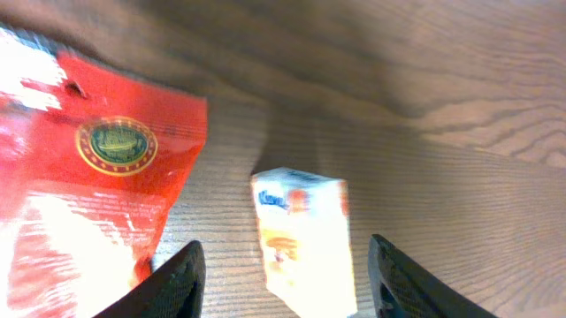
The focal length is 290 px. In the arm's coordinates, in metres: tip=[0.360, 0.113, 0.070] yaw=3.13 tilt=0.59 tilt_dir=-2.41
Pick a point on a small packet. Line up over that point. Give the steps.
Small packet: pixel (299, 198)
Spot straight below the gripper: (219, 212)
Offset right in the picture ≈ 0.024 m
Offset up in the picture ≈ 0.015 m
Picture right, in the arm's axes = (cos(yaw), sin(yaw)) = (cos(3.13), sin(3.13)) = (-1.000, 0.012)
Picture up, in the arm's axes = (-sin(yaw), cos(yaw)) = (-0.012, -1.000)
Move = offset right · picture right + offset up · picture up = 0.024 · (-1.000, 0.012) + 0.015 · (-0.012, -1.000) = (-0.024, -0.015) m
New position = tip + move = (0.360, 0.113) + (-0.024, -0.015) = (0.336, 0.098) m
Distance to move = √((-0.024)² + (-0.015)²) = 0.028 m
Lined up to begin with (within 0.02 m)? 0.028 ≥ 0.02, so no
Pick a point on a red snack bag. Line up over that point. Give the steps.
Red snack bag: pixel (103, 132)
Spot straight below the gripper: (219, 212)
Offset right in the picture ≈ -0.055 m
Offset up in the picture ≈ 0.043 m
Picture right, in the arm's axes = (cos(yaw), sin(yaw)) = (cos(3.13), sin(3.13)) = (-1.000, 0.012)
Picture up, in the arm's axes = (-sin(yaw), cos(yaw)) = (-0.012, -1.000)
Move = offset right · picture right + offset up · picture up = -0.055 · (-1.000, 0.012) + 0.043 · (-0.012, -1.000) = (0.054, -0.044) m
New position = tip + move = (0.360, 0.113) + (0.054, -0.044) = (0.414, 0.069) m
Distance to move = √(0.054² + (-0.044)²) = 0.070 m
Lined up to begin with (within 0.02 m)? 0.070 ≥ 0.02, so no
